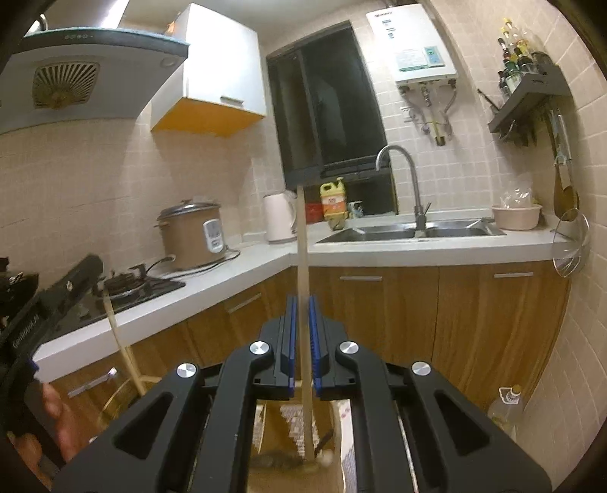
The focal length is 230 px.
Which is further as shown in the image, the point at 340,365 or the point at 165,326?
the point at 165,326

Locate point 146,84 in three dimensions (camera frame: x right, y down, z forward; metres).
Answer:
(-0.601, -0.623, 0.578)

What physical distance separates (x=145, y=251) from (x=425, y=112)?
1.500 metres

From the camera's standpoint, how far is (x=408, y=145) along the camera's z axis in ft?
3.390

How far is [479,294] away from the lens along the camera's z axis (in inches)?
20.78

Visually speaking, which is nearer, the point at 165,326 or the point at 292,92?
the point at 165,326

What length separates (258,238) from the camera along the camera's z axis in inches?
51.62

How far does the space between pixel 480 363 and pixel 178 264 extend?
1.142 m

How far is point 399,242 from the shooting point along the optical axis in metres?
0.709

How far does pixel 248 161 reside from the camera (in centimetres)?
126.6

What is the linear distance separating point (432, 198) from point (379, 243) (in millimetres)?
553

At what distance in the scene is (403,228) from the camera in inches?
40.70

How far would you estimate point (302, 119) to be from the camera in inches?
54.16

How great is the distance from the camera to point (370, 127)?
1.152 metres

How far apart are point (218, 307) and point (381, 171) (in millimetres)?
1054

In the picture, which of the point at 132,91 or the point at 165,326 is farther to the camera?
the point at 132,91

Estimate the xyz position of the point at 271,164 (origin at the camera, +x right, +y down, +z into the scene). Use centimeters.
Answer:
(-19.4, -50.9, 137.5)
